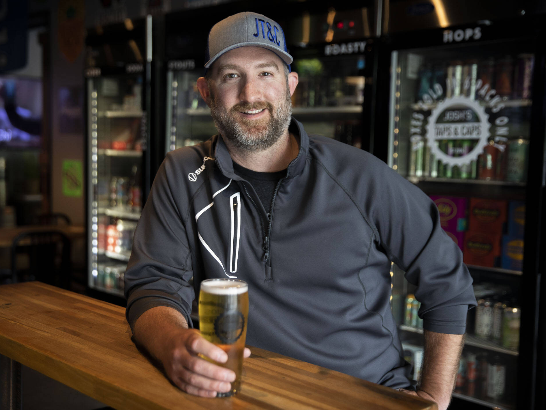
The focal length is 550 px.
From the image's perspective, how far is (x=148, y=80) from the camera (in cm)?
415

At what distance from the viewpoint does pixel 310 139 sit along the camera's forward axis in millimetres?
1800

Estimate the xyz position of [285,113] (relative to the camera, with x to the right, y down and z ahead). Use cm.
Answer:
(4, -29, 172)

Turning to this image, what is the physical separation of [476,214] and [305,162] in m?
1.66

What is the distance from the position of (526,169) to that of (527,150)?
0.11 metres

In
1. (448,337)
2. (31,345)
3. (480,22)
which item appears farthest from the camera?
(480,22)

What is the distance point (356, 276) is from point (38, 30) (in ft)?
26.8

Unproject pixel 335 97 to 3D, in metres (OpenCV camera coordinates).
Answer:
(0.40, -0.68, 3.48)

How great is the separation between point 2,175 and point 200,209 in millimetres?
7698

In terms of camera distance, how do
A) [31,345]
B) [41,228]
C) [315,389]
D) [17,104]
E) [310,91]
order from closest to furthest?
[315,389], [31,345], [310,91], [41,228], [17,104]

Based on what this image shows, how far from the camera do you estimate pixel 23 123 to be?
341 inches

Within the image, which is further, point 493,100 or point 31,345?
point 493,100

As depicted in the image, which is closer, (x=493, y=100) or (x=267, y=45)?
(x=267, y=45)

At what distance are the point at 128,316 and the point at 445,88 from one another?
2254 millimetres

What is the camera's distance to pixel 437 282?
5.11 feet

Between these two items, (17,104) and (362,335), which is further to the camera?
(17,104)

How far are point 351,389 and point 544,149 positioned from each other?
71.5 inches

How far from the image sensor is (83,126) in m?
6.33

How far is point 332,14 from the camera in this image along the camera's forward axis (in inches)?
122

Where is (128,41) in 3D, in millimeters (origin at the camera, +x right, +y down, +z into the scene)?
(-1143, -1290, 4303)

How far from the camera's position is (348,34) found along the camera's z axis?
3036mm

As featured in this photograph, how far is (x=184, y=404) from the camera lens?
0.98m

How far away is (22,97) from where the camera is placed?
28.4ft
